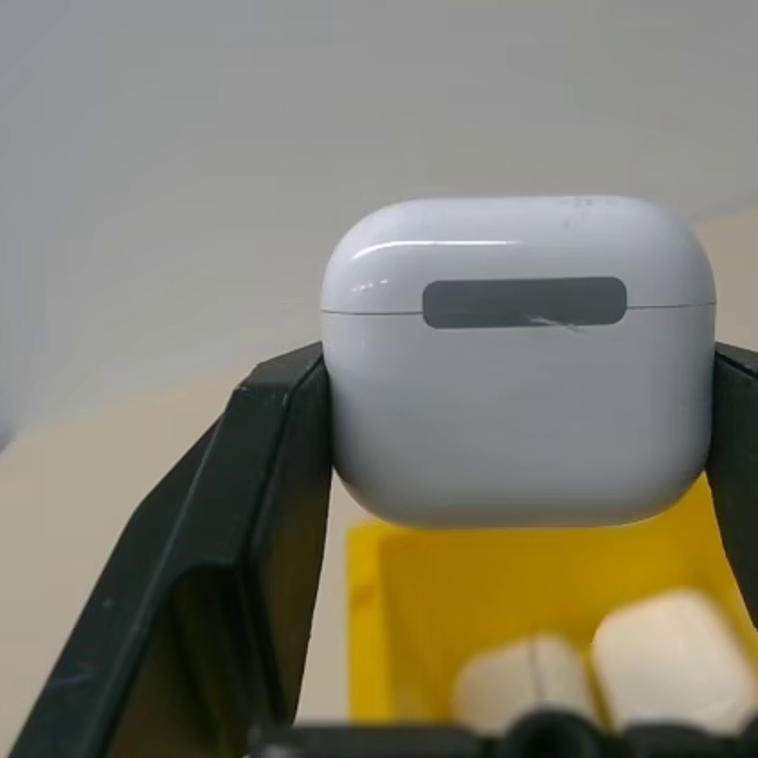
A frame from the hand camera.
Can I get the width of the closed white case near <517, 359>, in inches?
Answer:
Edge to edge, the closed white case near <517, 359> spans 1.9 inches.
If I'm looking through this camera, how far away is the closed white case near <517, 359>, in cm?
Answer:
The estimated depth of the closed white case near <517, 359> from the camera is 8.6 centimetres.
